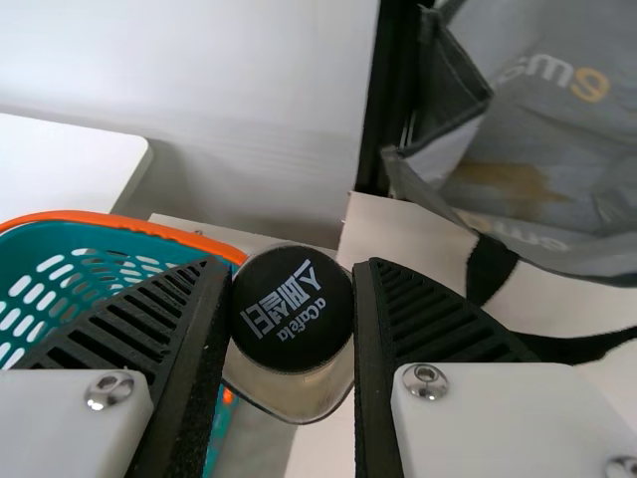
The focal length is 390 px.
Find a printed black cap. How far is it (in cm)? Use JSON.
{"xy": [293, 296], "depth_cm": 11.3}
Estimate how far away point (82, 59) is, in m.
0.600
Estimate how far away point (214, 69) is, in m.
0.564
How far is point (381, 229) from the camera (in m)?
0.424
